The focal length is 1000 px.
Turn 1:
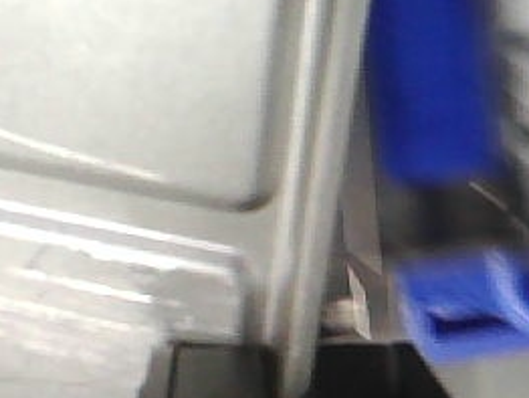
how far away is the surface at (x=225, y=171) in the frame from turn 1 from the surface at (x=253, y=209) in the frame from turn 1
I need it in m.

0.006 metres

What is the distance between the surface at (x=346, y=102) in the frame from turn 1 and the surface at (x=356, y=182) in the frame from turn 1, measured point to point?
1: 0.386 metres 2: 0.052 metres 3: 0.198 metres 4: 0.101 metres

3

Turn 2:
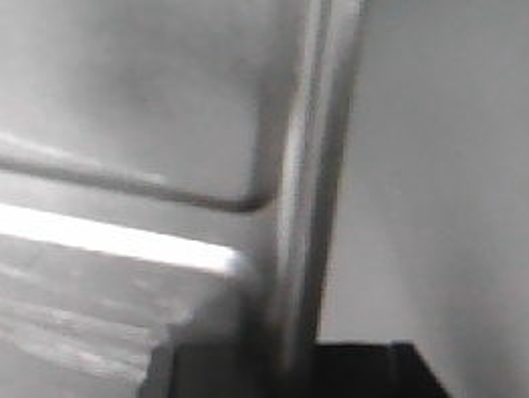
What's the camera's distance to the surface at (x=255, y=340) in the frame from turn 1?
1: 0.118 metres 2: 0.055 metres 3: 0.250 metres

1

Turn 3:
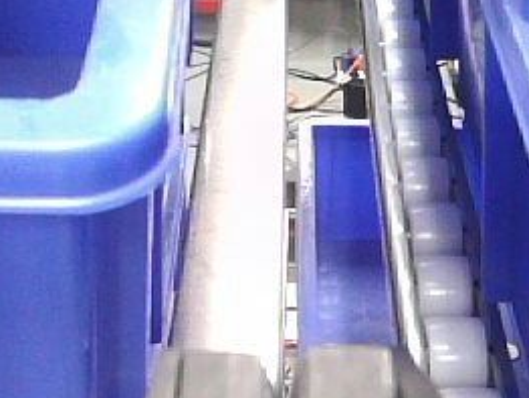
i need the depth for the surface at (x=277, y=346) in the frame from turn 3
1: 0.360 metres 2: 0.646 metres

1

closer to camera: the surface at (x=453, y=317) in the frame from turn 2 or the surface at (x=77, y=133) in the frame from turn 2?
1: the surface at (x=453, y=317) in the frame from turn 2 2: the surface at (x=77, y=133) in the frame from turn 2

2

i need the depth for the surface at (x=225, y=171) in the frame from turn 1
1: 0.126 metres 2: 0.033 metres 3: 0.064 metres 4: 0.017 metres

1

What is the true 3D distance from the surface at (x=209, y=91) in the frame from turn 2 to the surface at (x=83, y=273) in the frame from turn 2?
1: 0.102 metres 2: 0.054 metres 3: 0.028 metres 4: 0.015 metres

3

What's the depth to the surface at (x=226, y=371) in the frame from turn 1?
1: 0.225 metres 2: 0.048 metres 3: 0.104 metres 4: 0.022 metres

3

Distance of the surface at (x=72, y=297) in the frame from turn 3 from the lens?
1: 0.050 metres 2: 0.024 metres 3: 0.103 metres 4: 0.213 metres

4

